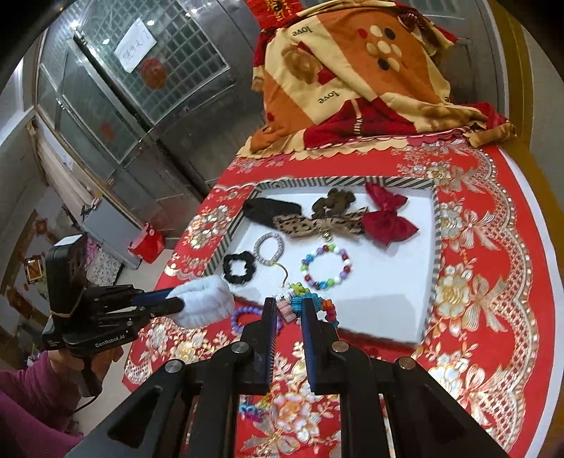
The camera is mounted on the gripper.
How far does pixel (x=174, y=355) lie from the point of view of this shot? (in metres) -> 0.323 meters
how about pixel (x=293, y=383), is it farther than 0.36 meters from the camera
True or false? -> False
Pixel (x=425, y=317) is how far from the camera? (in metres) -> 0.183 meters
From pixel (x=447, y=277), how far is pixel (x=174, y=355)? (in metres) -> 0.441 meters
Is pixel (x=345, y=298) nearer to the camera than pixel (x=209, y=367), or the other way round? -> Pixel (x=209, y=367)
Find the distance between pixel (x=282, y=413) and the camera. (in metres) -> 0.204 meters
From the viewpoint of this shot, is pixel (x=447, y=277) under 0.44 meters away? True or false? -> True
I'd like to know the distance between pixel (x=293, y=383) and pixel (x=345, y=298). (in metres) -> 0.123 meters
